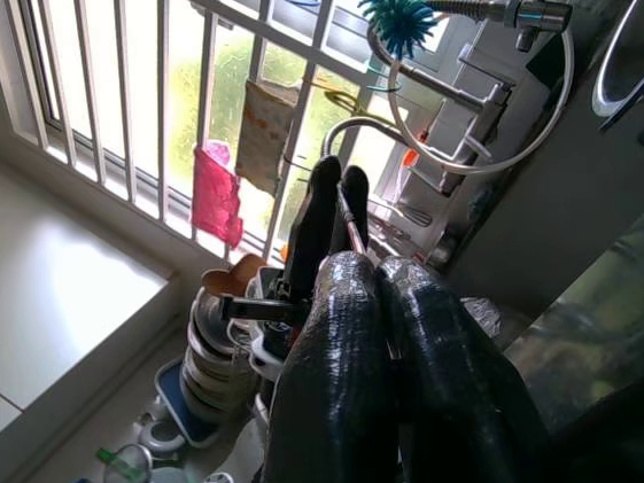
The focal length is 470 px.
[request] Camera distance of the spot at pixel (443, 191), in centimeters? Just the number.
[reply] 66.9
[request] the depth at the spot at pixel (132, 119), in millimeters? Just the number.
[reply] 1043
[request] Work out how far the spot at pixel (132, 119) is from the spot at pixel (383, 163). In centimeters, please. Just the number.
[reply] 59.4
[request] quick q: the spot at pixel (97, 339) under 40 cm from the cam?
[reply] no
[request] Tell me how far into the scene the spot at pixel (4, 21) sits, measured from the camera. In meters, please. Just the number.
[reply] 1.080
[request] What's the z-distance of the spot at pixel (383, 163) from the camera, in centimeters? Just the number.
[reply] 83.1
